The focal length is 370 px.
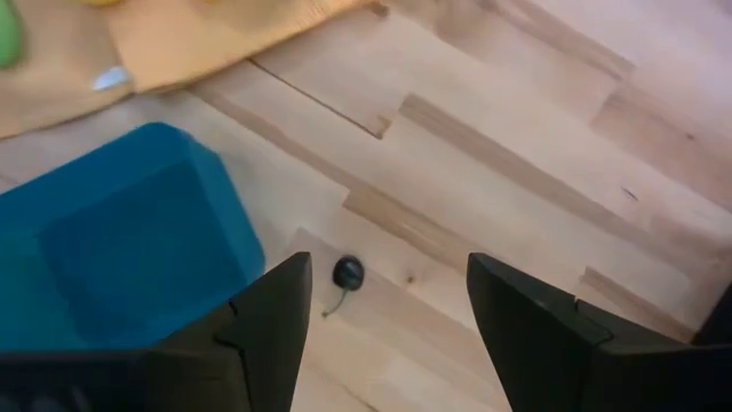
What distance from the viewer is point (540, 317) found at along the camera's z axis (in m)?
0.07

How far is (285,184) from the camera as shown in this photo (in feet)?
0.91

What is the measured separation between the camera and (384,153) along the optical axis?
275 mm

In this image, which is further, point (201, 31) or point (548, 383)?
point (201, 31)

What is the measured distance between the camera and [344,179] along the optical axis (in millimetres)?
277

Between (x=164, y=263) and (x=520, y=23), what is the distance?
0.32m

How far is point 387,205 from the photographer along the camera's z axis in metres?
0.28

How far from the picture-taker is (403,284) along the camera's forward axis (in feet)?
0.91

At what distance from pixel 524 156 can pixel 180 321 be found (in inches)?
11.33

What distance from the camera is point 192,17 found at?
0.27 metres

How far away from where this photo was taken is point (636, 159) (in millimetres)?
268

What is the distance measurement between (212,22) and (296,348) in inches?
10.62

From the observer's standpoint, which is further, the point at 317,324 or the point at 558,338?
the point at 317,324

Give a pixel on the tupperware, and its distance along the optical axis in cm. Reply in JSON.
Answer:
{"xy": [127, 245], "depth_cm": 28.5}

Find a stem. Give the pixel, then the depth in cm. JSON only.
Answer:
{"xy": [340, 302], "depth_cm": 28.0}

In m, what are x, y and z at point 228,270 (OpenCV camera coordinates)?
(-0.103, 0.049, 0.282)

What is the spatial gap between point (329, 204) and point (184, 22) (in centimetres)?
17.3

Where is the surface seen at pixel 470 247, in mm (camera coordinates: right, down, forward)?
(79, 31, 276)
